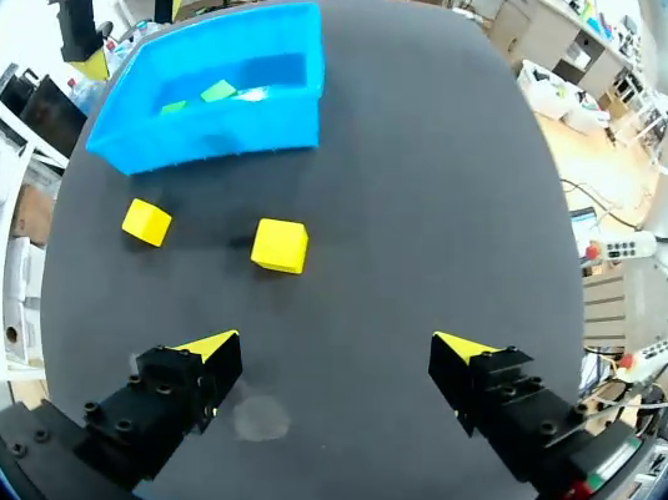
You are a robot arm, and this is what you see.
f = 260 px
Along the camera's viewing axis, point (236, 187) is 0.214 m out.
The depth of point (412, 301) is 0.191 m.
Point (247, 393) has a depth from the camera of 0.175 m.
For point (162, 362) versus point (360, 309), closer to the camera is point (162, 362).
